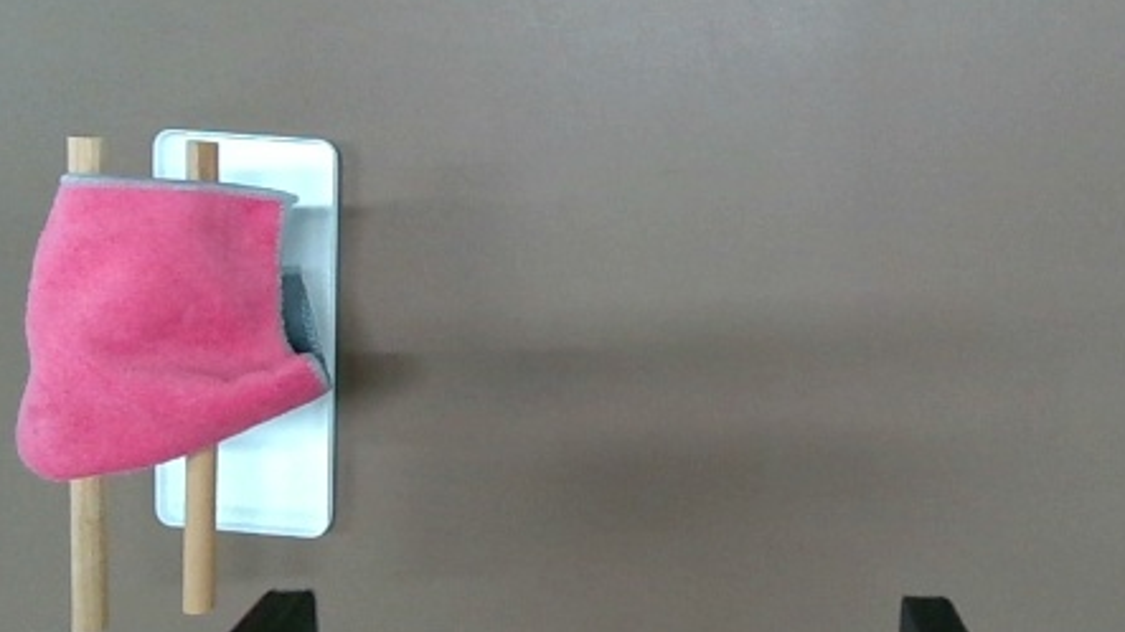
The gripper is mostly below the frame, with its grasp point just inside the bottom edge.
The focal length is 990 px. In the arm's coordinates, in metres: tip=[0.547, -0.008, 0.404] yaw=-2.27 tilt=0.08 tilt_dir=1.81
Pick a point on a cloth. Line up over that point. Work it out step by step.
Cloth: pixel (163, 356)
Where the gripper would land: (691, 241)
Offset right in the image: about -0.242 m
Offset up in the image: about -0.030 m
Image right, in the arm's axes = (cos(yaw), sin(yaw)) = (cos(-2.27), sin(-2.27)) = (-0.644, -0.765)
Image up, in the arm's axes = (-sin(yaw), cos(yaw)) = (0.765, -0.644)
Move = offset right * image right + offset up * image up = -0.242 * (-0.644, -0.765) + (-0.030) * (0.765, -0.644) = (0.133, 0.204) m
Goal = tip + move = (0.547, -0.008) + (0.133, 0.204) = (0.680, 0.196) m
Distance to move = sqrt(0.133^2 + 0.204^2) = 0.244 m
Lined up already (within 0.02 m)? 0.244 >= 0.02, so no
